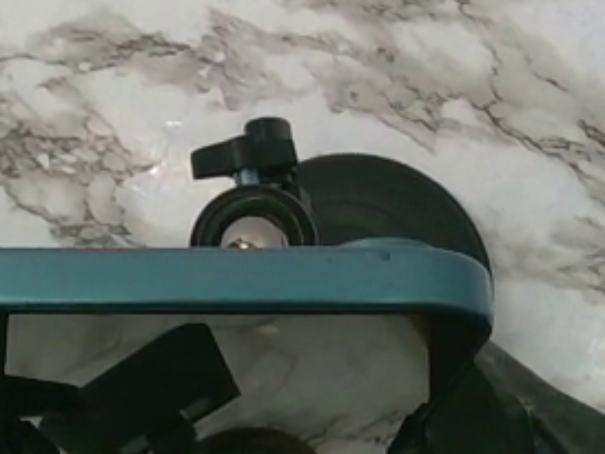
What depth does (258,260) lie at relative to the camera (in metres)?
0.10

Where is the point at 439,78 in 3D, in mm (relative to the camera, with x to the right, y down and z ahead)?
(55, -60, 358)

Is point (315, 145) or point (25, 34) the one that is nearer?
point (315, 145)

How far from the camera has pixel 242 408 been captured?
5.49 inches

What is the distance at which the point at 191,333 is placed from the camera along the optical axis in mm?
110

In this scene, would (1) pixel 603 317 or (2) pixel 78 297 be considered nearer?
(2) pixel 78 297

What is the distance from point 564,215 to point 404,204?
0.06 meters

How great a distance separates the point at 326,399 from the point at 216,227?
0.06m

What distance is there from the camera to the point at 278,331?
110 millimetres

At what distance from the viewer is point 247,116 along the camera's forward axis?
376 mm

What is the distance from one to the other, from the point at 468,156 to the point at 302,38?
87 mm

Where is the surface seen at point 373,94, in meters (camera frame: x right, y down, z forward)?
(0.029, -0.055, 0.363)

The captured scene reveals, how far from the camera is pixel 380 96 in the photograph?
363 mm

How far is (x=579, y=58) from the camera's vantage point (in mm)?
345

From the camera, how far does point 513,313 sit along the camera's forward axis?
341 mm

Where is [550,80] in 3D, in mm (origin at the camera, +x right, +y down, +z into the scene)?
(97, -58, 346)

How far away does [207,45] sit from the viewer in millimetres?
384

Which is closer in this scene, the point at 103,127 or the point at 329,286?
the point at 329,286

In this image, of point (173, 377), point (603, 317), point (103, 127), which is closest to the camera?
point (173, 377)

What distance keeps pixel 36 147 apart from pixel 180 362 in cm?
30.5

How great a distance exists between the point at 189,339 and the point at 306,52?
276 millimetres

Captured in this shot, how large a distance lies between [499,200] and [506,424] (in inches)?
9.93

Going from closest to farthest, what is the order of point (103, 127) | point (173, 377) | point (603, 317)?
1. point (173, 377)
2. point (603, 317)
3. point (103, 127)
